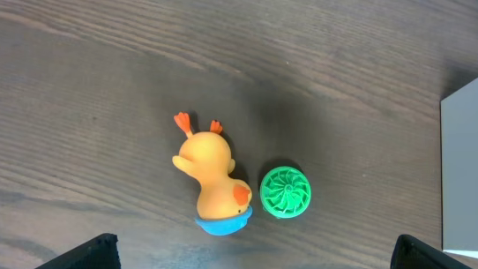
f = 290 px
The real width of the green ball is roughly 50 mm.
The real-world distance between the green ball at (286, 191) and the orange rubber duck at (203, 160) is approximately 86 mm.
